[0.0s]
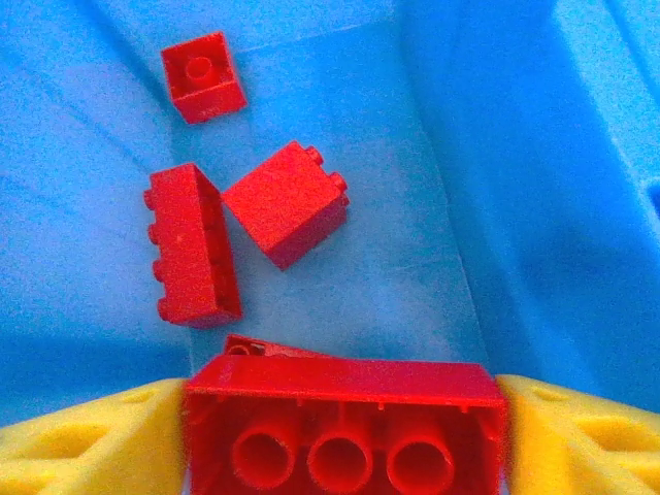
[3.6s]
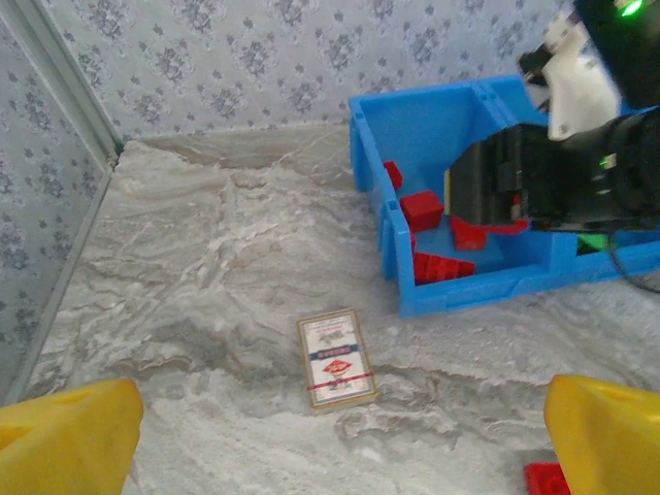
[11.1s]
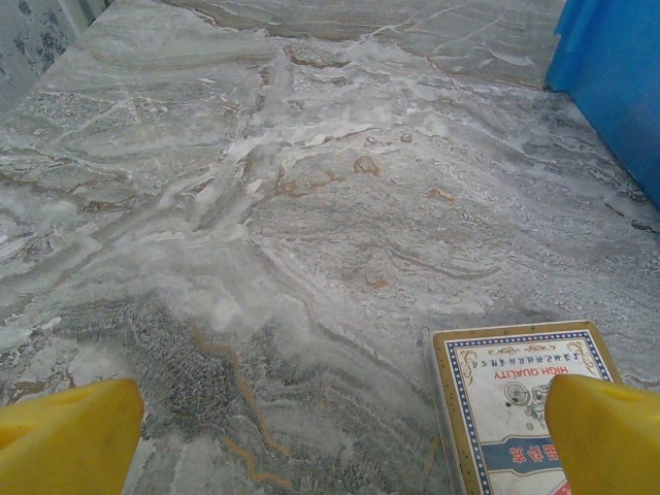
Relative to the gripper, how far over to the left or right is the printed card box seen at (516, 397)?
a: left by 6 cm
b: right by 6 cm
b
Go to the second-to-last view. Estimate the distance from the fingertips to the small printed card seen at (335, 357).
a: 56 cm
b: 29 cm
b
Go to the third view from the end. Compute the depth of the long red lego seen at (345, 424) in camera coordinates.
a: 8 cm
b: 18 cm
a
